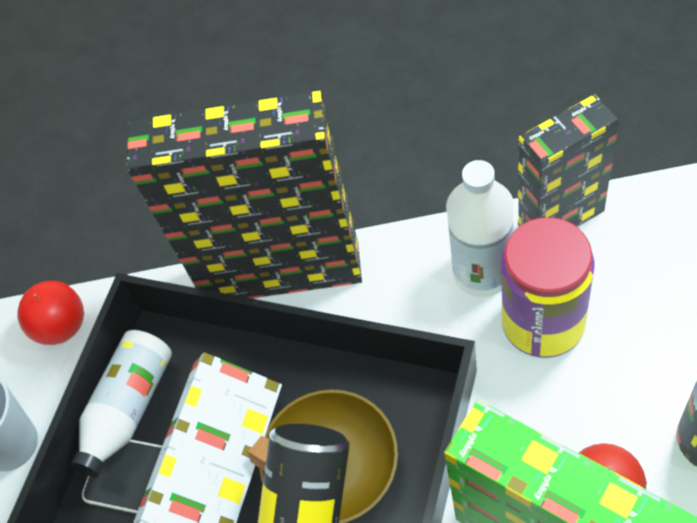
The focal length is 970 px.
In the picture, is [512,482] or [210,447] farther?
[210,447]

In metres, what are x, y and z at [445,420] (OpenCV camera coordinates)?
(0.101, 0.165, 1.006)

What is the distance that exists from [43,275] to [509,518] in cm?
136.0

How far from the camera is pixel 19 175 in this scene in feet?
6.86

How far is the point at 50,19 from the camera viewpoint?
2319 mm

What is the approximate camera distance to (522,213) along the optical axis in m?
1.08

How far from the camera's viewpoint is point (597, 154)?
99.5 cm

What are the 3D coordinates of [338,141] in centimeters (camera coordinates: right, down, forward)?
(-2.1, -24.8, 201.4)

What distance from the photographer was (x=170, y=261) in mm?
1924

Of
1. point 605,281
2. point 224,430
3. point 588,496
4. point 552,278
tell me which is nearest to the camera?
point 588,496

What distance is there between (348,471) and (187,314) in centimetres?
26.0

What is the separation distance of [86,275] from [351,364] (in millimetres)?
1029

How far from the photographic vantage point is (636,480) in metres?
0.89

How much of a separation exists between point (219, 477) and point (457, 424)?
0.24m

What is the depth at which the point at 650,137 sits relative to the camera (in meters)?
1.91

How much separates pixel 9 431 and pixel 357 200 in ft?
3.46

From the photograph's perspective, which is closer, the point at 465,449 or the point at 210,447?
the point at 465,449

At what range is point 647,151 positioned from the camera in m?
1.90

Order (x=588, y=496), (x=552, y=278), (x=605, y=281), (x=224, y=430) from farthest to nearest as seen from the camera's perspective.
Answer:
(x=605, y=281) → (x=224, y=430) → (x=552, y=278) → (x=588, y=496)

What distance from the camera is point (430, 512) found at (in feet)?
2.92

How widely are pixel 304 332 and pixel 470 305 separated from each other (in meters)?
0.18

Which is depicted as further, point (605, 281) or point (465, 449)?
point (605, 281)

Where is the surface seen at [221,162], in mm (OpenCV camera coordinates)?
(-116, -91, 891)
